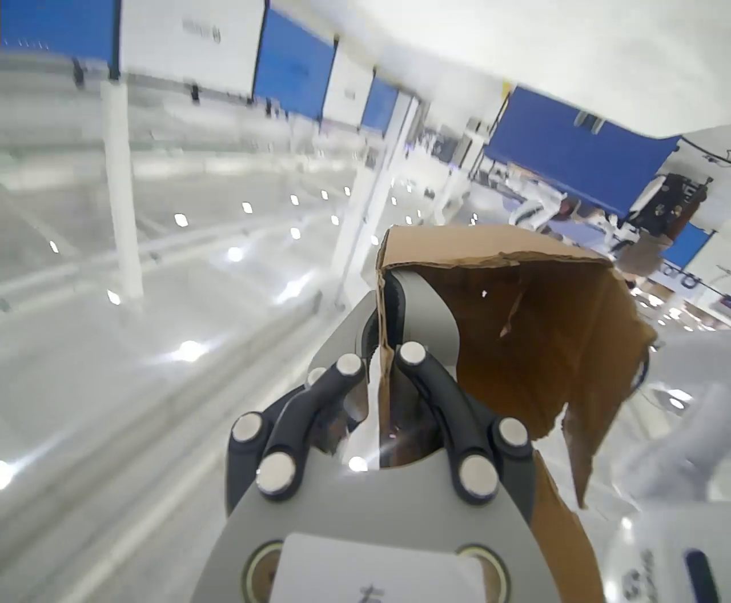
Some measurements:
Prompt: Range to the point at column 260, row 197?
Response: 17.5 feet

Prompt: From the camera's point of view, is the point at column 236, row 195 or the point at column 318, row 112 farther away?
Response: the point at column 236, row 195

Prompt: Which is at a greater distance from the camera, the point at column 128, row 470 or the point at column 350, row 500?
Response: the point at column 128, row 470

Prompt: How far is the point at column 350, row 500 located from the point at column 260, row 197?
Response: 19.9 feet

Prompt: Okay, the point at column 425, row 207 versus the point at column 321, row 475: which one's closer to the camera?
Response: the point at column 321, row 475

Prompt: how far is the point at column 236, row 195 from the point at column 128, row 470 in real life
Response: 14.5 feet

